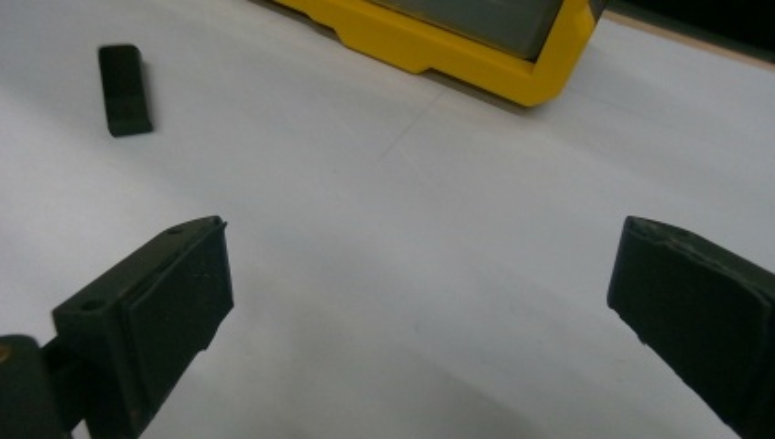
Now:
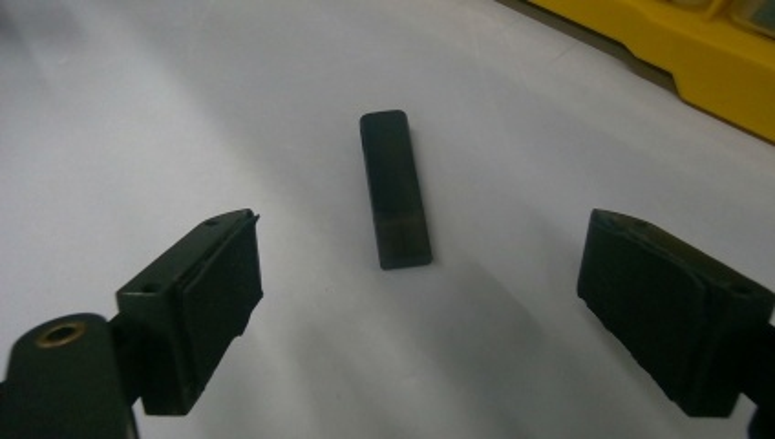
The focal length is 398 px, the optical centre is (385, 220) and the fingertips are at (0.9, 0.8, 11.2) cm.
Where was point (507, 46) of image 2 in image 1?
[230, 18]
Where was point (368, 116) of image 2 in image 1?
[104, 49]
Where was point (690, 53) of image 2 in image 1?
[340, 14]
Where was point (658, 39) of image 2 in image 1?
[319, 5]
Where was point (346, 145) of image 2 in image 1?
[86, 71]
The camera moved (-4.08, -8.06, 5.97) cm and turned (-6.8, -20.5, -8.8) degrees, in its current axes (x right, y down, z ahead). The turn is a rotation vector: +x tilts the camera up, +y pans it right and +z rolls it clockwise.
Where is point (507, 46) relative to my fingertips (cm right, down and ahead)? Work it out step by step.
Same point in image 1: (230, 18)
Lens distortion: small
Without the rotation = (230, 18) rotated by (6.8, 20.5, 8.8) degrees = (410, -43)
Disparity in x = 410 - 507 = -97 px
Pixels from centre = 410 - 385 = 25 px
Depth = (focal length * move right - pixels from centre * move ahead) / disparity = (398 * (-4.08) - 25 * 5.97) / (-97) = (-1623.84 - 149.25) / (-97) = -1773.09 / (-97) = 18.3 cm
Right of the camera = (x - centre x) * depth / focal length = (507 - 385) * 18.3 / 398 = 5.6 cm
Down from the camera = (y - centre y) * depth / focal length = (46 - 220) * 18.3 / 398 = -8.0 cm
Offset = (right, down, depth) - fingertips = (5.6, -8.0, 18.3) - (0.9, 0.8, 11.2) = (4.7, -8.8, 7.1) cm
If I closed now, would that point be between the fingertips? no
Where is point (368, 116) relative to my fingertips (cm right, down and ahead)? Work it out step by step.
Same point in image 1: (104, 49)
Lens distortion: small
Without the rotation = (104, 49) rotated by (6.8, 20.5, 8.8) degrees = (298, -6)
Disparity in y = -6 - 116 = -122 px
Pixels from centre = -6 - 220 = -226 px
Depth = (focal length * move down - pixels from centre * move ahead) / disparity = (398 * (-8.06) - (-226) * 5.97) / (-122) = (-3207.88 - (-1349.22)) / (-122) = -1858.66 / (-122) = 15.2 cm
Right of the camera = (x - centre x) * depth / focal length = (368 - 385) * 15.2 / 398 = -0.6 cm
Down from the camera = (y - centre y) * depth / focal length = (116 - 220) * 15.2 / 398 = -4.0 cm
Offset = (right, down, depth) - fingertips = (-0.6, -4.0, 15.2) - (0.9, 0.8, 11.2) = (-1.5, -4.8, 4.0) cm
If I closed now, would that point be between the fingertips? no
